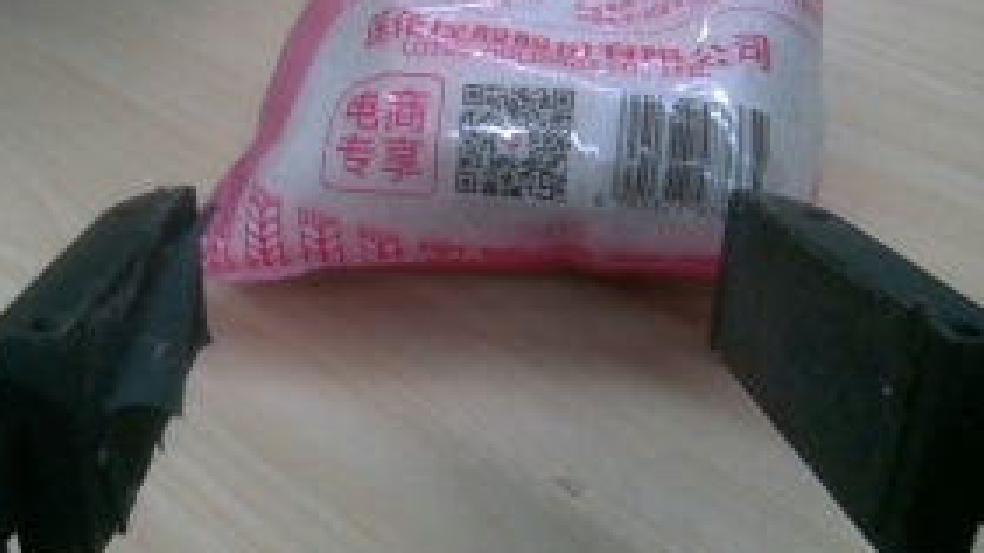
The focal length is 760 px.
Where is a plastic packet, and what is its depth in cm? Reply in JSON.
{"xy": [544, 82], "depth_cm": 14.5}
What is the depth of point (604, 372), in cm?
15.9
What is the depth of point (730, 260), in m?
0.098
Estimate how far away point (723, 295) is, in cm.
9.9
